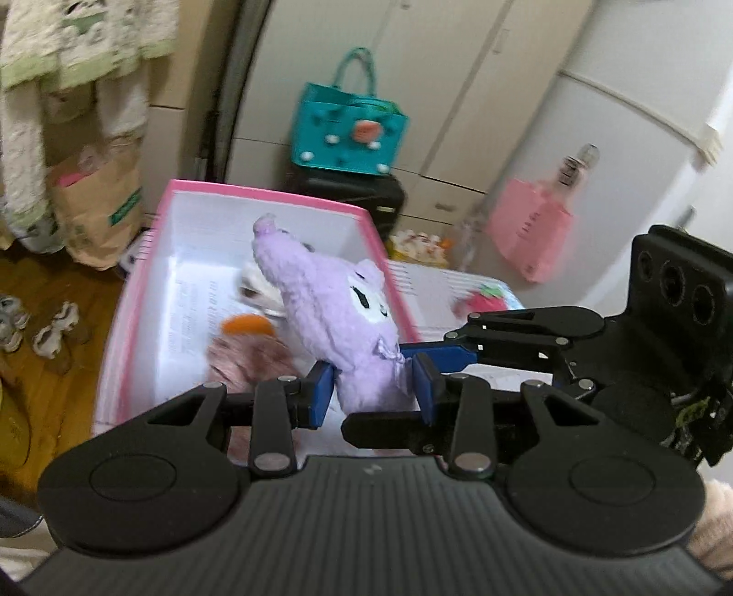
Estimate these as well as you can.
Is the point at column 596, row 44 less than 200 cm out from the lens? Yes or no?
Yes

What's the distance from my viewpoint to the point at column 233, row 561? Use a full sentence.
The z-distance from the camera to the point at column 233, row 561 is 3.2 cm.

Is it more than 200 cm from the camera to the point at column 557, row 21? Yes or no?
No

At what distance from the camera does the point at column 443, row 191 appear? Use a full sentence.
From the viewpoint of this photo, the point at column 443, row 191 is 126.8 cm away.

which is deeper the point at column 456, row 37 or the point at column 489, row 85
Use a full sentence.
Between the point at column 456, row 37 and the point at column 489, row 85, the more distant from the lens is the point at column 489, row 85.

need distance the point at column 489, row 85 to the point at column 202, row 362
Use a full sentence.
Measured point to point, the point at column 489, row 85 and the point at column 202, row 362 are 115.5 cm apart.

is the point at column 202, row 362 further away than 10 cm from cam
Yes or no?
Yes

